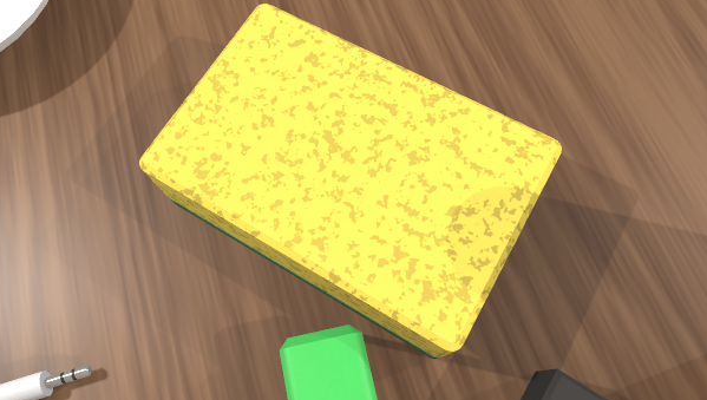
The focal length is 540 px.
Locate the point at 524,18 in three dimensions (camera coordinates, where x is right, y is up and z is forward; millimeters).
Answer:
(66, 71, 214)

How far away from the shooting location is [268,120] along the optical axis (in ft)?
0.53

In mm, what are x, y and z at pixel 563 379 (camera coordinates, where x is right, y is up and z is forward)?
(56, -48, 148)

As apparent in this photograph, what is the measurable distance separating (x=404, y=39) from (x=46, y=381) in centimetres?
17.3

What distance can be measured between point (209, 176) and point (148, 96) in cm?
6.9

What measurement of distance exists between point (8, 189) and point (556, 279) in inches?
7.67

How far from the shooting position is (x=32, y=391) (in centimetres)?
16.0

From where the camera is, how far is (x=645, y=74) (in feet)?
0.67

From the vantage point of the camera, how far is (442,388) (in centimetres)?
16.8

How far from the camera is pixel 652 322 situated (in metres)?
0.17

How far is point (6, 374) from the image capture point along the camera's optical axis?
0.554 ft

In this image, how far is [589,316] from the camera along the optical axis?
17.5 cm

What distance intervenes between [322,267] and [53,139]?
124mm

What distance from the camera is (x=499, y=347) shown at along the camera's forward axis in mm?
172
